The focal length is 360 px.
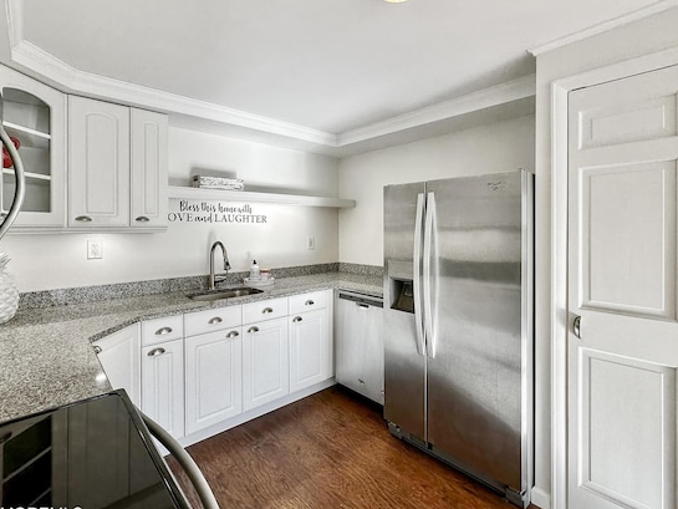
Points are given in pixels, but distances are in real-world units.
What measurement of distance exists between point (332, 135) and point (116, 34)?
76.6 inches

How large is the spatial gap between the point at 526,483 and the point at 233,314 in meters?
1.95

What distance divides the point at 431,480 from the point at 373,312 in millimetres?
1108

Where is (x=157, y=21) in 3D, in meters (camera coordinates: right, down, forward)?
(-0.80, -1.03, 1.55)

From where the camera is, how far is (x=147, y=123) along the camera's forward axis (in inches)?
92.6

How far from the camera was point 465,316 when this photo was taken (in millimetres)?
2011

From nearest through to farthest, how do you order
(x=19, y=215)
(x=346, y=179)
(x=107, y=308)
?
(x=19, y=215)
(x=107, y=308)
(x=346, y=179)

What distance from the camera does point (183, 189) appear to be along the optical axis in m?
2.53

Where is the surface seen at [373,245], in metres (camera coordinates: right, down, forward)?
(0.35, -0.09, 3.55)

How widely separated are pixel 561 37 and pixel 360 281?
2.24 meters

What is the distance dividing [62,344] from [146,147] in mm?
1371

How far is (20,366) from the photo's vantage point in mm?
1259

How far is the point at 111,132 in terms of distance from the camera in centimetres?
221

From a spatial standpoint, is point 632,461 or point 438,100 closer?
point 632,461

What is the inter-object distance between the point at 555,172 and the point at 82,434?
6.69ft

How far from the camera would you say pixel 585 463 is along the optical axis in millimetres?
1712

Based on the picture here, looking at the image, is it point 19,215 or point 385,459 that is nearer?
point 19,215

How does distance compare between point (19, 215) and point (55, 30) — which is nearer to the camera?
point (55, 30)

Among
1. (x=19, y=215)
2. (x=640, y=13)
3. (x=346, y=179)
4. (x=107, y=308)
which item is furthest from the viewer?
(x=346, y=179)

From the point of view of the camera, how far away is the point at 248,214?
320 cm

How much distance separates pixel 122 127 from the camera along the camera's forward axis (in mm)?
2250

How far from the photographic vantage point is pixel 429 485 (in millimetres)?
2009

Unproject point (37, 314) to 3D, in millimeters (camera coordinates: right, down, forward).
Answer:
(-1716, 337, 2062)
